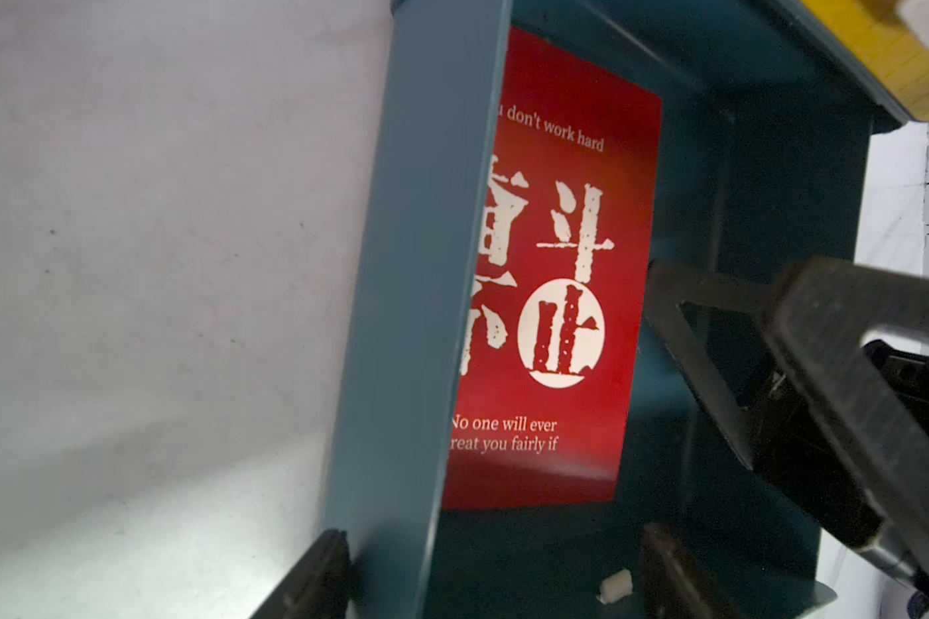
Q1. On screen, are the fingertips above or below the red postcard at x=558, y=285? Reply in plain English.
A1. In the image, the fingertips are below the red postcard at x=558, y=285.

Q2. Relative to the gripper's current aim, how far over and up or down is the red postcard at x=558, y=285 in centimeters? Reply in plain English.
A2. Relative to where the gripper currently aims, the red postcard at x=558, y=285 lies 2.6 centimeters right and 2.4 centimeters up.

